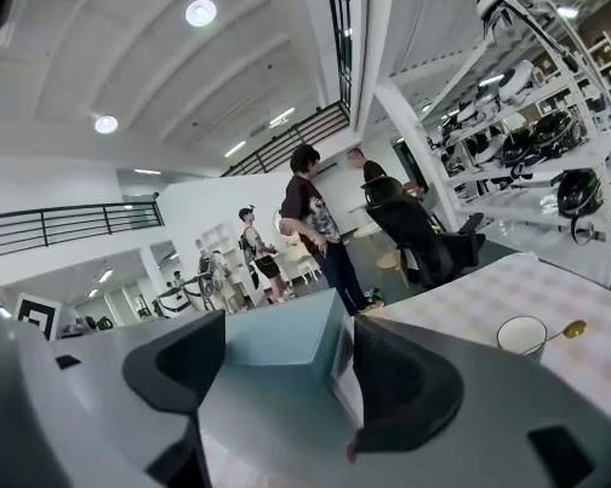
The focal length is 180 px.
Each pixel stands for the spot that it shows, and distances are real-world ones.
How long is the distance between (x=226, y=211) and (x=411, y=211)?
3.646 m

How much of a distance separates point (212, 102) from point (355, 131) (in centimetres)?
466.7

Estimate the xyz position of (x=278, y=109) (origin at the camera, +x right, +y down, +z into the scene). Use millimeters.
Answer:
(-1053, -5580, 6383)

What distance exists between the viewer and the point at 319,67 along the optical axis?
393.3 centimetres

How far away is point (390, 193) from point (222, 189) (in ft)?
11.811

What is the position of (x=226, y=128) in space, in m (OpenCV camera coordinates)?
(-3.115, -4.561, 6.026)

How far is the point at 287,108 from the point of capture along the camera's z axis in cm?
655.1

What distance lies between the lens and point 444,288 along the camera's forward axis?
49.1 centimetres

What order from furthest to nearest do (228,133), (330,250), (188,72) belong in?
(228,133), (188,72), (330,250)

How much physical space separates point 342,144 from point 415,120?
2.674 meters

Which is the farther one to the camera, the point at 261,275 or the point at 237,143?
the point at 237,143

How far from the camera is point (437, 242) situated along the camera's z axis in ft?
3.127

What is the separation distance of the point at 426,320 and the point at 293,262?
3010 mm

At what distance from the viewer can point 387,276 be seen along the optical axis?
7.345 ft

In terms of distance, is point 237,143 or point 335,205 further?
point 237,143

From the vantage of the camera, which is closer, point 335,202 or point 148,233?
point 148,233

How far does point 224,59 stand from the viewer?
3.275 meters

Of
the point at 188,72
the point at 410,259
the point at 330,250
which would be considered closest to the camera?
the point at 410,259

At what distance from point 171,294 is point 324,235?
357.7 cm

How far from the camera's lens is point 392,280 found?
2.102 metres

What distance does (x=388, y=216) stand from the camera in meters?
1.080

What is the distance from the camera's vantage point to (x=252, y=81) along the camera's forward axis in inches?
175.85

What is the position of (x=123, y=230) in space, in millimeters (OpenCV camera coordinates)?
(-4349, -216, 3187)
